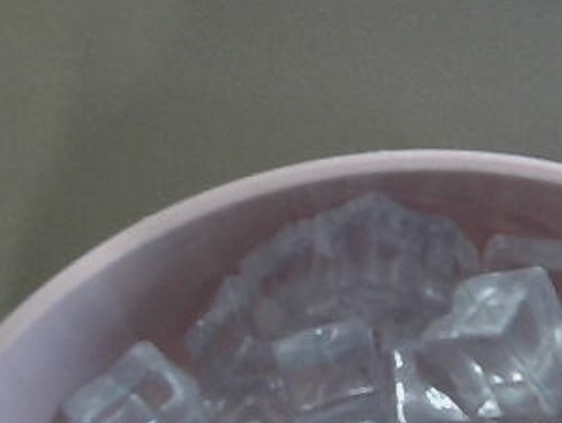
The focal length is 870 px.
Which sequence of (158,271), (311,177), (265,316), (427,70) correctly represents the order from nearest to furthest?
(311,177)
(158,271)
(265,316)
(427,70)

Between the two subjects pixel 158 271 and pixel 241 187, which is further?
pixel 158 271

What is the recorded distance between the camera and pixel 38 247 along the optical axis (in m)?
0.251

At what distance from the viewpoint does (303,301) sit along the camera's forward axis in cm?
18.5

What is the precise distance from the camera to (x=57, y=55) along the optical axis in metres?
0.247

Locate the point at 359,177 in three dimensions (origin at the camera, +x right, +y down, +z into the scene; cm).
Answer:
(1.3, -0.6, 14.3)

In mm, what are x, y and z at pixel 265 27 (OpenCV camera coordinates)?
(-4, -51, 241)

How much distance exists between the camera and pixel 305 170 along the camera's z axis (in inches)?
5.60

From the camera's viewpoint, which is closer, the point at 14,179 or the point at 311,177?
the point at 311,177

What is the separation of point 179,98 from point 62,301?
0.106 metres

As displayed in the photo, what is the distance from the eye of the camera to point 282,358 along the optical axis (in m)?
0.192

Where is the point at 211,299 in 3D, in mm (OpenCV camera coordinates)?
(-16, 20, 204)

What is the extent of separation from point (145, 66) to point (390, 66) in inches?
2.65

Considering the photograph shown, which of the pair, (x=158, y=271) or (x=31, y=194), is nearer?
(x=158, y=271)

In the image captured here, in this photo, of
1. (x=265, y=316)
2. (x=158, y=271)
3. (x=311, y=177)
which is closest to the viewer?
(x=311, y=177)

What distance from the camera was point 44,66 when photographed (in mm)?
248

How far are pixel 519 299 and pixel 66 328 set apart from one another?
0.284 ft

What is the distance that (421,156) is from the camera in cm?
14.0

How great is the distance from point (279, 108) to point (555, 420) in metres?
0.112

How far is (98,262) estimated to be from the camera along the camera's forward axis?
0.480ft

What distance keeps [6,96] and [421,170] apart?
0.487ft

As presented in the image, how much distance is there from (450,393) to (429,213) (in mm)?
40

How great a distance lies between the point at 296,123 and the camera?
0.242 m
